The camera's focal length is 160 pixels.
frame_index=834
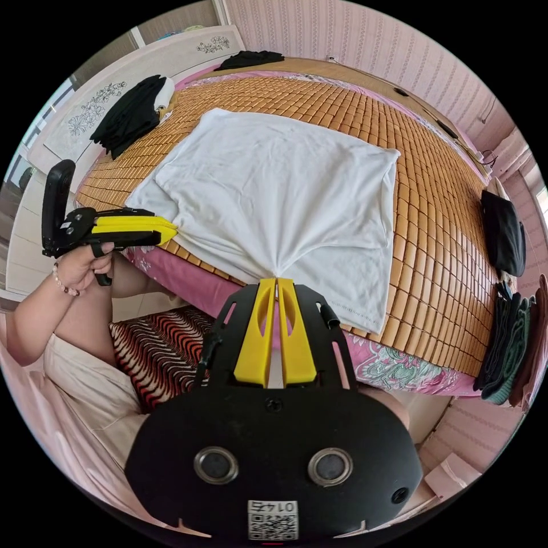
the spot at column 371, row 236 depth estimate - 0.207 meters
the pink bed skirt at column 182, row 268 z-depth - 0.236 meters
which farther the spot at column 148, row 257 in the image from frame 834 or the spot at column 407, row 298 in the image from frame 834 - the spot at column 148, row 257 in the image from frame 834
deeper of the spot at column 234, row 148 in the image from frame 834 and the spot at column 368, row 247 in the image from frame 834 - the spot at column 234, row 148 in the image from frame 834
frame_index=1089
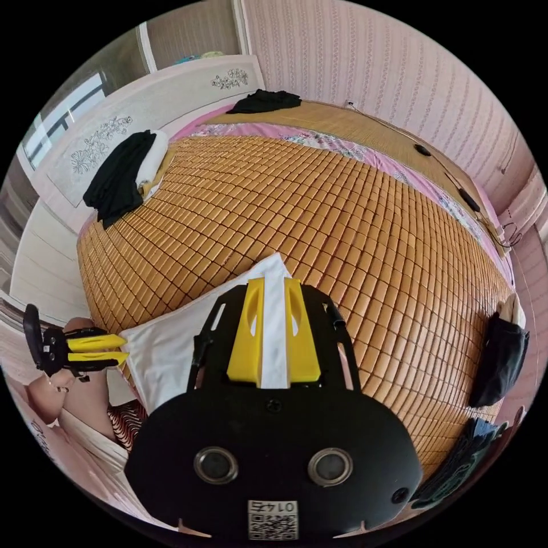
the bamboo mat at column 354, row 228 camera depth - 0.327 meters
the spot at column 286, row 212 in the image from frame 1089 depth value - 0.354 meters
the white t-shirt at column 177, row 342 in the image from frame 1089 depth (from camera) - 0.241 meters
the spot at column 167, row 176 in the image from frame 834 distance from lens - 0.250 meters
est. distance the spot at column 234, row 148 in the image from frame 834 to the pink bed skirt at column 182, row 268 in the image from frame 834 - 0.252 meters
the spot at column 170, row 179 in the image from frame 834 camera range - 0.247 meters
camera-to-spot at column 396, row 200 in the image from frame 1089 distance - 0.359 meters
